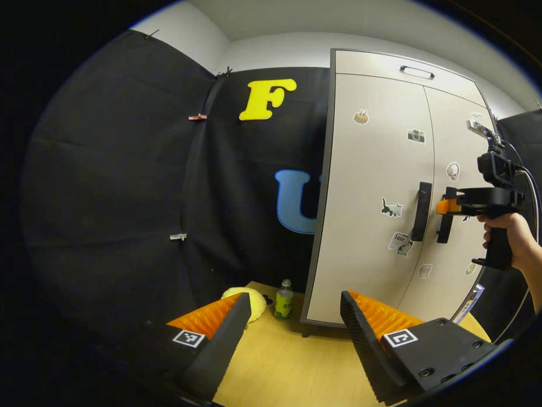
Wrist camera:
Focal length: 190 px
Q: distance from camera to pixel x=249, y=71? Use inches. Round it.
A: About 32 in.
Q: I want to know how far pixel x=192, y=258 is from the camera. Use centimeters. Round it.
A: About 91 cm.
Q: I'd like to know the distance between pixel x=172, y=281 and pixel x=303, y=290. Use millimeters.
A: About 674 mm.
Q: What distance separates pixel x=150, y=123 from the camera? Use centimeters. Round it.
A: About 60 cm.
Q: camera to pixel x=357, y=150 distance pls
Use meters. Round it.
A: About 0.36 m.
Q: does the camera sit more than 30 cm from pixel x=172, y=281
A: Yep.
